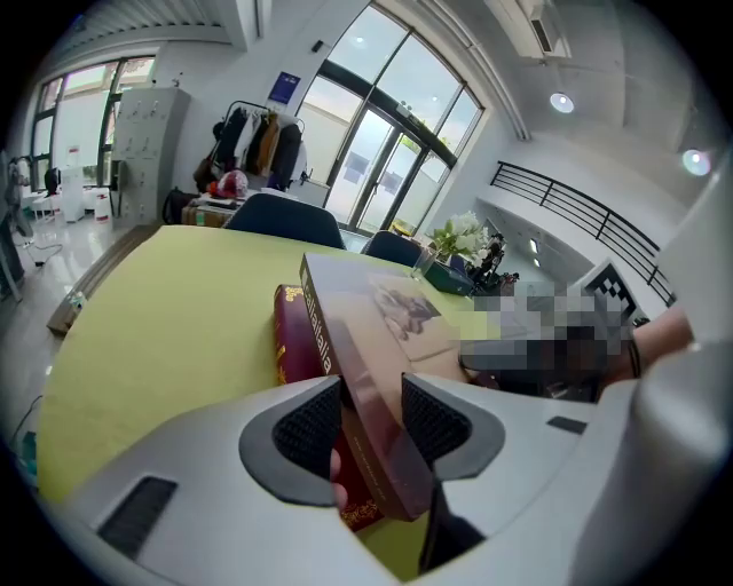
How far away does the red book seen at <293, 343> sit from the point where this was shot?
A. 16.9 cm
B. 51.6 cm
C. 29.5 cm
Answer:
A. 16.9 cm
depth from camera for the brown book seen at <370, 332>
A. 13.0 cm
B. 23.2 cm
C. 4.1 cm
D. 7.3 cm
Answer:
A. 13.0 cm
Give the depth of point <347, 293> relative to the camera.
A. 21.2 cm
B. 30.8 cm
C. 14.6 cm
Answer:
C. 14.6 cm
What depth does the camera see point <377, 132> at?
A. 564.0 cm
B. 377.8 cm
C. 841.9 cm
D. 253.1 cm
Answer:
D. 253.1 cm
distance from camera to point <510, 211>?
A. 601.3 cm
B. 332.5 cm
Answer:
B. 332.5 cm
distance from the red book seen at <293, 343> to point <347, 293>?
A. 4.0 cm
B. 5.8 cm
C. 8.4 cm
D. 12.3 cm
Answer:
C. 8.4 cm
